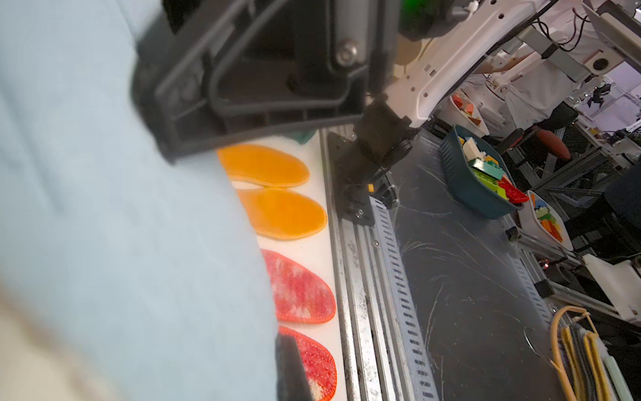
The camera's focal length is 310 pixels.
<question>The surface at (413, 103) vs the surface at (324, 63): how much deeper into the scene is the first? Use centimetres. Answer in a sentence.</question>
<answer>The additional distance from the camera to the surface at (413, 103), beyond the surface at (324, 63), is 35.0 centimeters.</answer>
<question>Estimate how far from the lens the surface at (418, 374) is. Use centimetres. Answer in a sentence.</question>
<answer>The camera sees the surface at (418, 374) at a depth of 42.0 centimeters.</answer>
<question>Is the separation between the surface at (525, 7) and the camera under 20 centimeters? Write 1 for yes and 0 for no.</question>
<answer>0</answer>
